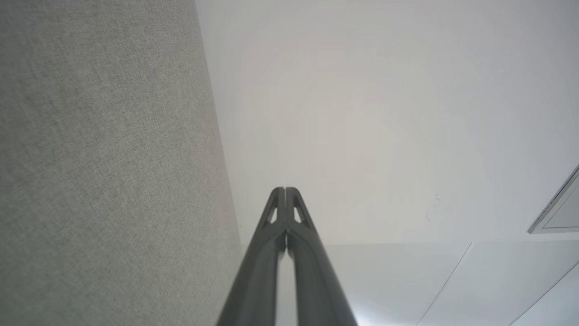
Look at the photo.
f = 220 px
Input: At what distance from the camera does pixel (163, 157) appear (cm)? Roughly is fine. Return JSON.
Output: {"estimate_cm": 20}
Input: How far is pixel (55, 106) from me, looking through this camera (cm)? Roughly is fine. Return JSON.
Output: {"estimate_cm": 11}
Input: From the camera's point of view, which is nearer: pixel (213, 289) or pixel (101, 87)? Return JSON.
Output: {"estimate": "pixel (101, 87)"}
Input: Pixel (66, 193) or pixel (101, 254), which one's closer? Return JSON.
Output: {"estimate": "pixel (66, 193)"}
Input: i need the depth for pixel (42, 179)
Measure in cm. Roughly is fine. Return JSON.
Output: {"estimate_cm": 11}
